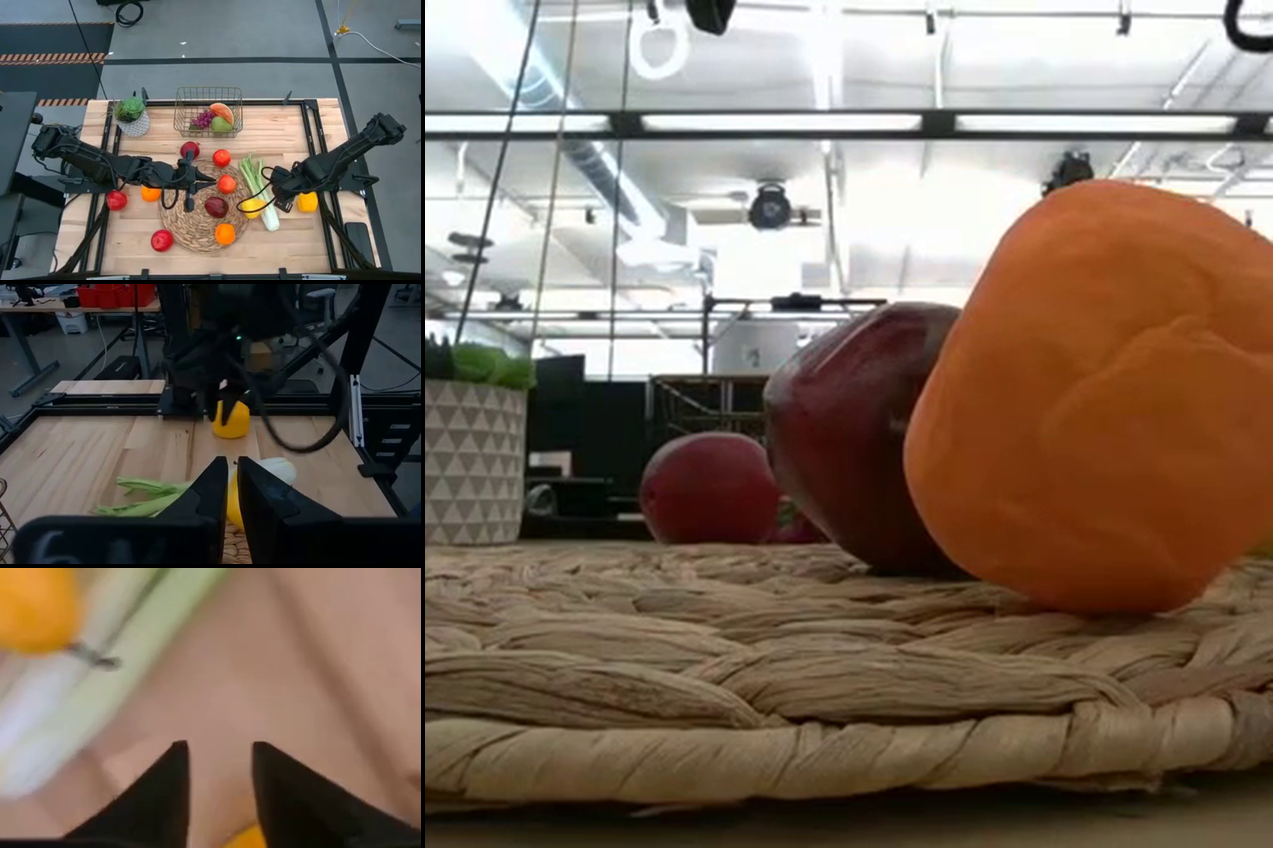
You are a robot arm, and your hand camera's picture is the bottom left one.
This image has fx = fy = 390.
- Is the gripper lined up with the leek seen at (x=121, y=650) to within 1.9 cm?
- No
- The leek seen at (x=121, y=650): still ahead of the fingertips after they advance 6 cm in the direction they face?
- Yes
